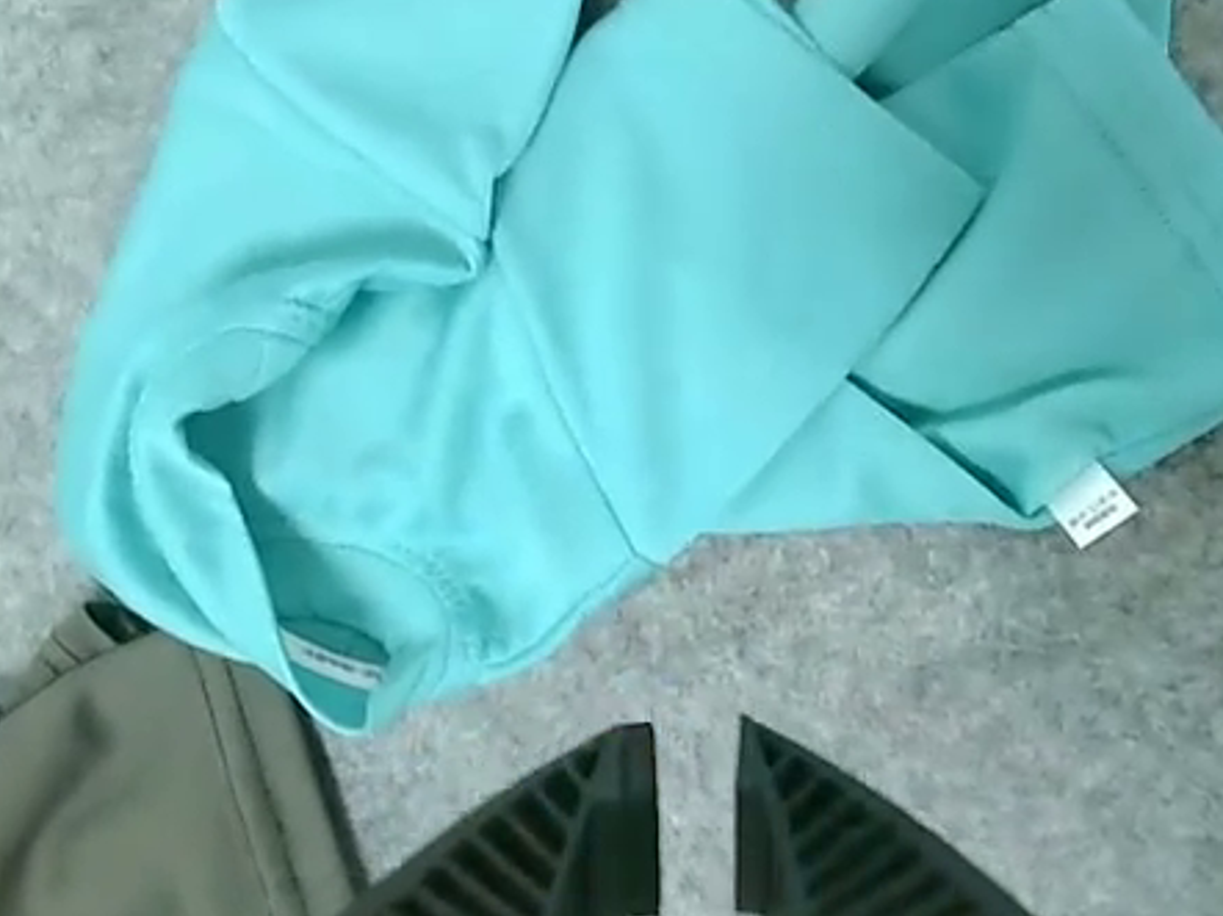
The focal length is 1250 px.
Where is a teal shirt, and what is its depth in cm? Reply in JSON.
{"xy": [654, 297], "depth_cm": 25.7}
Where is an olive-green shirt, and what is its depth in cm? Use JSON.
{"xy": [42, 909], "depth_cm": 29.3}
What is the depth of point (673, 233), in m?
0.26
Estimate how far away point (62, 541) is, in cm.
30.7
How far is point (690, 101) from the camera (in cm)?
25.4
